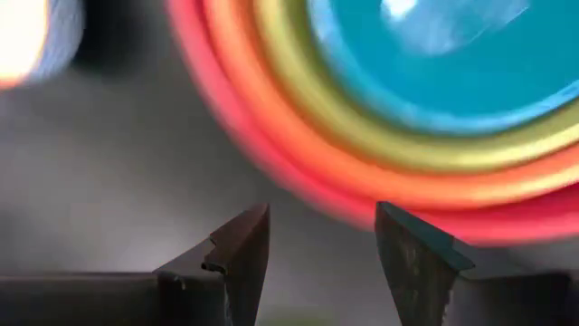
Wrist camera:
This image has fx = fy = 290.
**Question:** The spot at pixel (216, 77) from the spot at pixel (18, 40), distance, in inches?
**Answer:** around 6.1 inches

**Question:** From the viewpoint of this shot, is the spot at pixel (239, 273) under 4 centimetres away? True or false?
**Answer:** false

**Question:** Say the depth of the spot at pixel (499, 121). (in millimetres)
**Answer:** around 157 millimetres

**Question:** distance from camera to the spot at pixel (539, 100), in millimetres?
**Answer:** around 156 millimetres

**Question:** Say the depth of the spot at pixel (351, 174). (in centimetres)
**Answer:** around 16.8 centimetres

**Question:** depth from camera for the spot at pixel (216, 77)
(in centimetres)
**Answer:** around 17.5 centimetres

